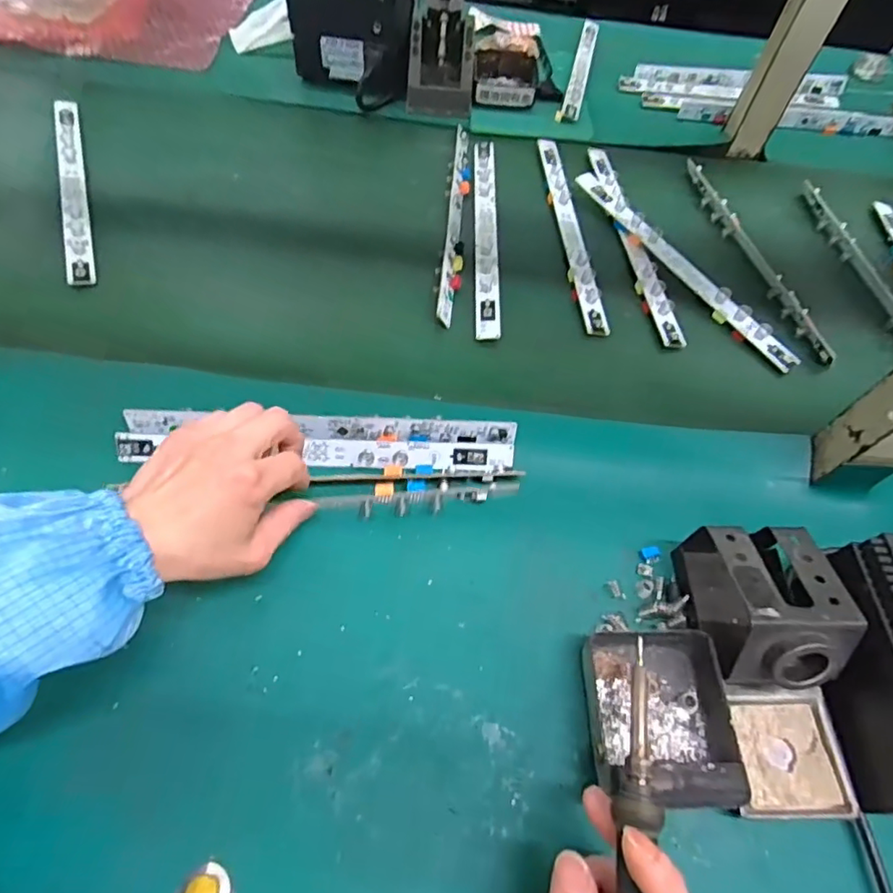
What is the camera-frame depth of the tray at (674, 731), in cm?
33.0
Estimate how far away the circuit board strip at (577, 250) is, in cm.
57.4
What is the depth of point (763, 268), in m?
0.563
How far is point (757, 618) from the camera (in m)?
0.317
